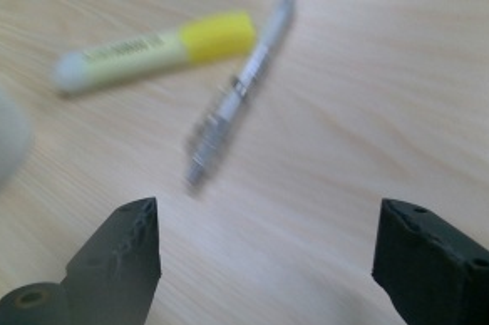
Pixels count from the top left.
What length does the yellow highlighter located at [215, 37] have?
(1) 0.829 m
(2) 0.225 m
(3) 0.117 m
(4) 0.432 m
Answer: (3) 0.117 m
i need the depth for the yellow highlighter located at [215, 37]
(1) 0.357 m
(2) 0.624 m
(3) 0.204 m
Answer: (3) 0.204 m
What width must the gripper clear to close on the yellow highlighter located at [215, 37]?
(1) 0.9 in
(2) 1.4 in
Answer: (1) 0.9 in
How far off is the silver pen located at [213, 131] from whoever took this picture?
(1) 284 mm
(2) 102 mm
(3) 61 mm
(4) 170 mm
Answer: (4) 170 mm
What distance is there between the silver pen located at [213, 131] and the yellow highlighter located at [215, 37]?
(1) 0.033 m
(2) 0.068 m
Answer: (2) 0.068 m
